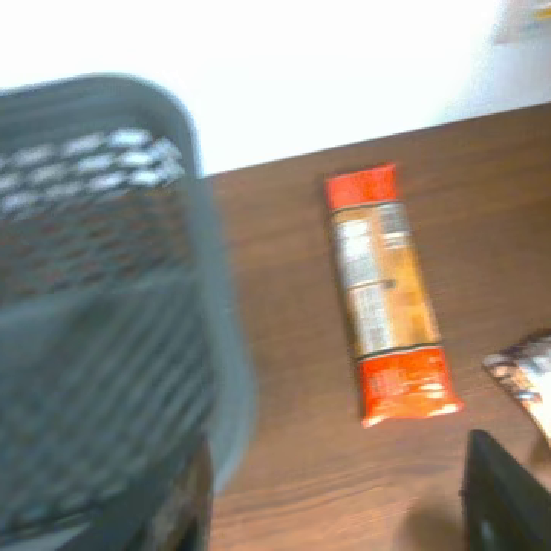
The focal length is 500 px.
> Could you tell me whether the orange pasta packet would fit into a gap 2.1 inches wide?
No.
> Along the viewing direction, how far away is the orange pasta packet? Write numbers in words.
Twenty inches.
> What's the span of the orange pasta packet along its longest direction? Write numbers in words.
Twelve inches.
